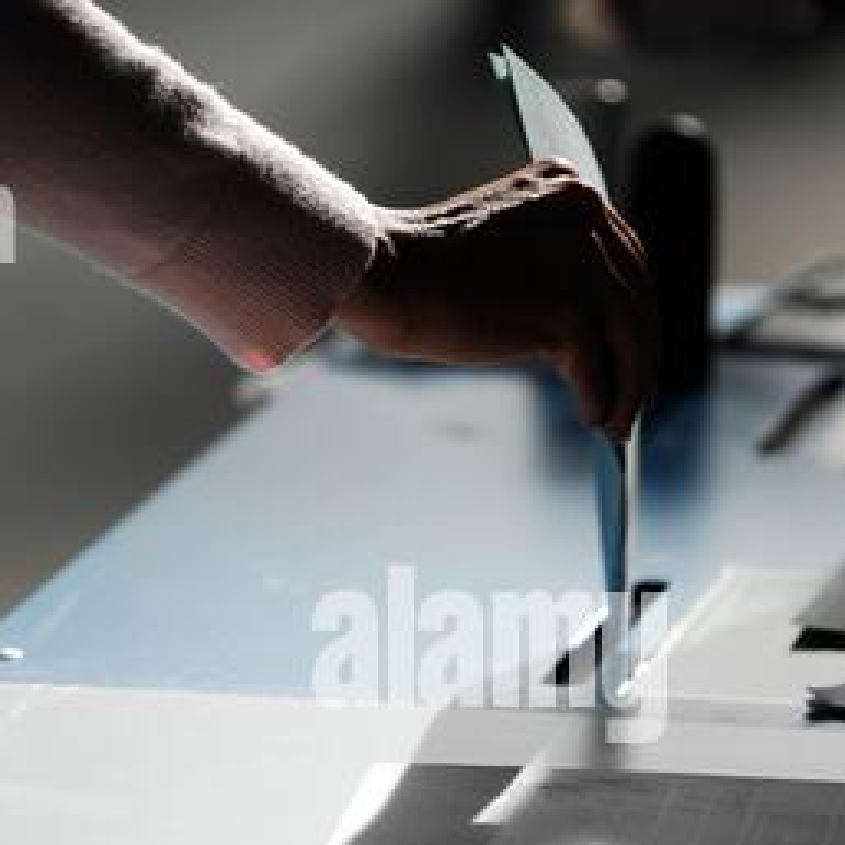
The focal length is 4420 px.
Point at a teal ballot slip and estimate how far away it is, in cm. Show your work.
Location: (609, 455)
Edges: (524, 60), (629, 672)
Size in the image = sqrt((629 - 524)^2 + (672 - 60)^2) = 621 px
Actual size ≈ 20.6 cm
Distance = focal length * actual size / size in the image = 4420 * 20.6 / 621 = 146.6 cm
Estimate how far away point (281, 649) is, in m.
1.526
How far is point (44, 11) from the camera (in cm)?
132.9
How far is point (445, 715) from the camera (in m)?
1.451
